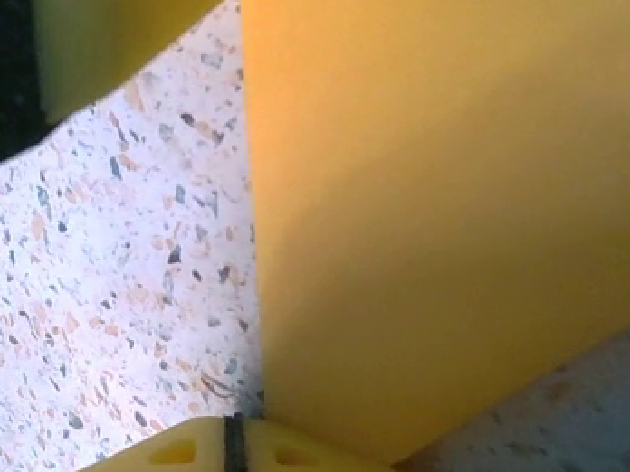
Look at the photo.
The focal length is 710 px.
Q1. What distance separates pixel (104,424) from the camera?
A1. 0.118 metres

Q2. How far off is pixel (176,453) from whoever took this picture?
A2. 0.080 metres

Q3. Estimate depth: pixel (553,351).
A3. 0.066 metres

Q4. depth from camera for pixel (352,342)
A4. 0.080 metres

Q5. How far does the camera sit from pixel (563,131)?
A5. 0.060 metres

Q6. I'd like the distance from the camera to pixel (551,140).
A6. 0.061 metres

